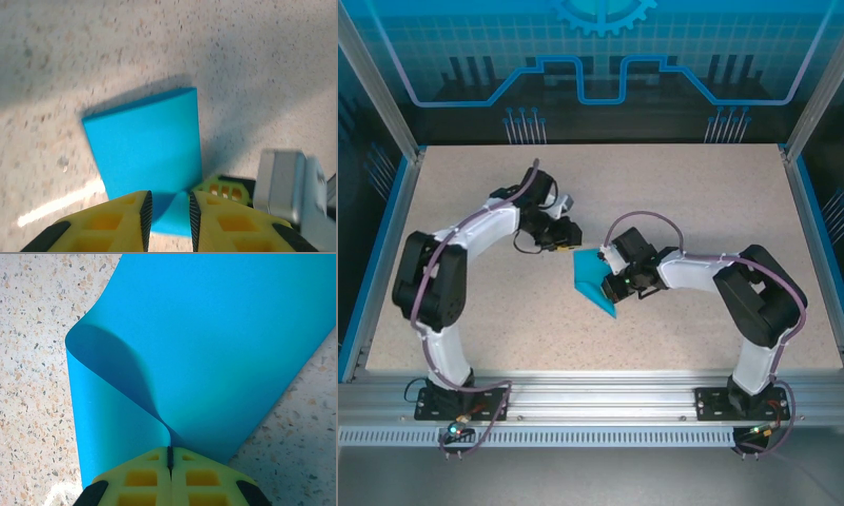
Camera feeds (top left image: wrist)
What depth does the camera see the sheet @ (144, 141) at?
16.4 centimetres

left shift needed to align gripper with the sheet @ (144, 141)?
yes

